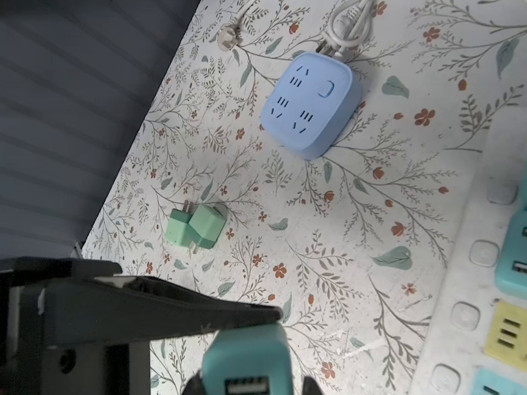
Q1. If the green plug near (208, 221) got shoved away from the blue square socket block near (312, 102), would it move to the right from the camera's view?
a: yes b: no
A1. b

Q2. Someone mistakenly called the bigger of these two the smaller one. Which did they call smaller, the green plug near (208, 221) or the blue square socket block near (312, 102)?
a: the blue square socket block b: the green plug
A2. a

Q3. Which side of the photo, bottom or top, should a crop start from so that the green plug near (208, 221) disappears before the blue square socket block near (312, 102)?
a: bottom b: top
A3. a

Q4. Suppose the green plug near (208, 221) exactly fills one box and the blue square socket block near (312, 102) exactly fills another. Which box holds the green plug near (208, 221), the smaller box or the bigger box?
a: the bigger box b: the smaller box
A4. b

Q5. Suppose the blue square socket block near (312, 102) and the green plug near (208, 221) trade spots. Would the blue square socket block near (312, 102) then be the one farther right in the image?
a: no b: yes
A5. a

